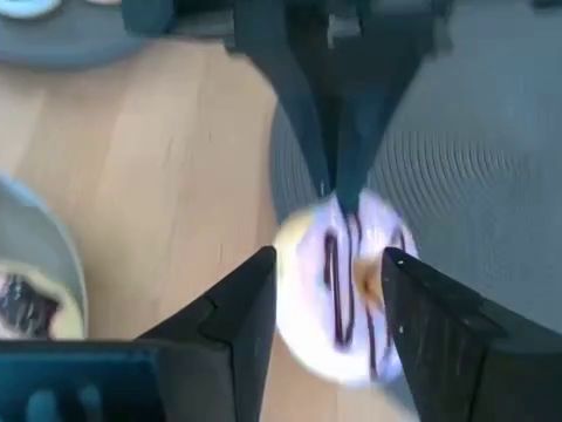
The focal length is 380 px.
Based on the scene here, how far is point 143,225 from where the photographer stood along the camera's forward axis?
0.216 meters

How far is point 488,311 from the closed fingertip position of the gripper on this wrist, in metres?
0.047

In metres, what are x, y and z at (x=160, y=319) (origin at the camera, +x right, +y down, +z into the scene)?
(-0.061, 0.056, 0.195)

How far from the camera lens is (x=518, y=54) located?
0.310 m

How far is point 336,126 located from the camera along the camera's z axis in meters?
0.152

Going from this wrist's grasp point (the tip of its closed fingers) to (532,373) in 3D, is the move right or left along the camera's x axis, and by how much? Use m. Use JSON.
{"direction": "right", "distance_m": 0.020}

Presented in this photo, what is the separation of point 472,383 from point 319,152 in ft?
0.365

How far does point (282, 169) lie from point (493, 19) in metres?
0.250

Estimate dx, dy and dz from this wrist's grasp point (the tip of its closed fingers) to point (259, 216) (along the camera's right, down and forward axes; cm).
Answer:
(-2.6, -1.6, 11.6)

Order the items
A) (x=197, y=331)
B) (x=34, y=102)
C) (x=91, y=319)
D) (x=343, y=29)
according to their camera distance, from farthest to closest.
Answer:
(x=34, y=102) → (x=91, y=319) → (x=343, y=29) → (x=197, y=331)

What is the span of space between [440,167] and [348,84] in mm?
138

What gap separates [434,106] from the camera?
0.902 feet

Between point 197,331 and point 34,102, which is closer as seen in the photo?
point 197,331

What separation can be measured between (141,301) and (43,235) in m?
0.059

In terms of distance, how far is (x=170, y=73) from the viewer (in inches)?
10.47

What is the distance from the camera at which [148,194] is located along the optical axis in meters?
0.225

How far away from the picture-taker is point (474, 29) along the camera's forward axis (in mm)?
317

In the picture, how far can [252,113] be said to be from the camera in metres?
0.257

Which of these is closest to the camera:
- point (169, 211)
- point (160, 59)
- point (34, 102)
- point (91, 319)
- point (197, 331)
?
point (197, 331)

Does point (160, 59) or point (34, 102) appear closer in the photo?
point (34, 102)

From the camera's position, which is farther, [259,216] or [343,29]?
[259,216]

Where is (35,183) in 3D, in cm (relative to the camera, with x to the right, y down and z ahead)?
(-14.2, -1.6, 22.1)

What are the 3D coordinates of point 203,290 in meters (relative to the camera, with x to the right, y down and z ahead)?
(-0.042, 0.042, 0.203)

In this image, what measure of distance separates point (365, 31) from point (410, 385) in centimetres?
11.2

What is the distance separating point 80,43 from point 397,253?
269mm

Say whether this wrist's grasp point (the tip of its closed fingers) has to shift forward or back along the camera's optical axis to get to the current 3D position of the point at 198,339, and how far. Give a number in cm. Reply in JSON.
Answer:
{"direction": "back", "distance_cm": 4.9}

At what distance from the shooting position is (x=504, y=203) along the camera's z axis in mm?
244
